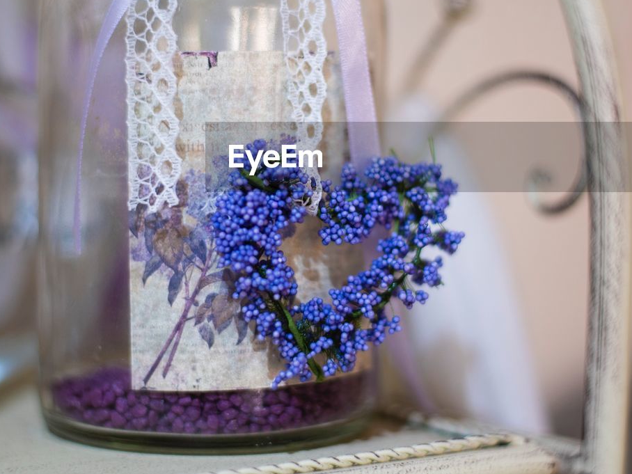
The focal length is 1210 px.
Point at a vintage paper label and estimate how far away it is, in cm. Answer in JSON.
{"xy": [183, 248], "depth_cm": 39.1}
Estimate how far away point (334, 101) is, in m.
0.41
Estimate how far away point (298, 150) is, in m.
0.40
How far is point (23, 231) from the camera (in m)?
0.55
